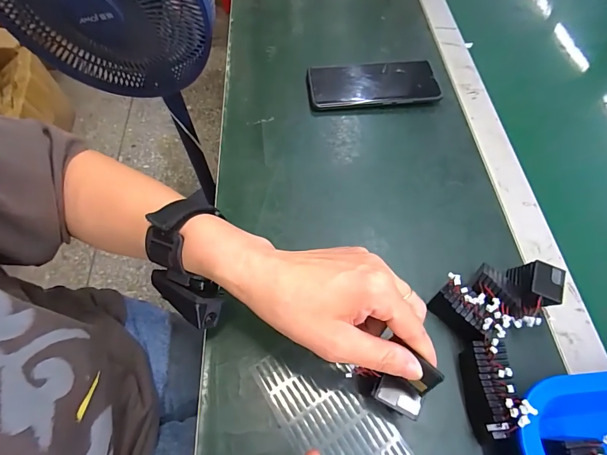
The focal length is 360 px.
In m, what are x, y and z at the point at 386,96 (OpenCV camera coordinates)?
(0.104, -0.163, 0.445)

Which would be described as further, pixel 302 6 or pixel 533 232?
pixel 302 6

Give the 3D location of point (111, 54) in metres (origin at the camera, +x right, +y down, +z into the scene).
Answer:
(-0.304, -0.274, 0.569)

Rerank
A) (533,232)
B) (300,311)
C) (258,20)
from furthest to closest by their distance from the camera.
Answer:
(258,20)
(533,232)
(300,311)

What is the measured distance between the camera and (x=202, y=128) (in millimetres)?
1356

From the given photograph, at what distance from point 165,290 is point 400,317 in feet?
0.620

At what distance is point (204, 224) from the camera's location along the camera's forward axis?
0.262 meters

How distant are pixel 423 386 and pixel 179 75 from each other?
584 mm

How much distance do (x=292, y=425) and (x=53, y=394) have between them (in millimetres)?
174

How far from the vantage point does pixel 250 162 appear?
1.305 feet

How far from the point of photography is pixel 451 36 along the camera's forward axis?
52.2cm

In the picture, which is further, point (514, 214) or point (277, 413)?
point (514, 214)

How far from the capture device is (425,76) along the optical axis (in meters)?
0.455

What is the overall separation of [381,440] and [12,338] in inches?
10.50

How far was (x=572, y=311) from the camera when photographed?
1.043 feet

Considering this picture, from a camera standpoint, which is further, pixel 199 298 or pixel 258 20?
pixel 258 20

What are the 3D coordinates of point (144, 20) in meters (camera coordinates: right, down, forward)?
(-0.226, -0.294, 0.510)

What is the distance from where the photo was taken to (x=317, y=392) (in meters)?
0.287

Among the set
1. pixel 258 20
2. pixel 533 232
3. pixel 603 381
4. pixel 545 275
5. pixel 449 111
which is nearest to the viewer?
pixel 603 381

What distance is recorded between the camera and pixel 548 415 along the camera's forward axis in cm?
27.4

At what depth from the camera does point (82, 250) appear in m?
1.116

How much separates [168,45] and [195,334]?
43.3cm

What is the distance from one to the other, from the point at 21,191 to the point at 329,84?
342 mm
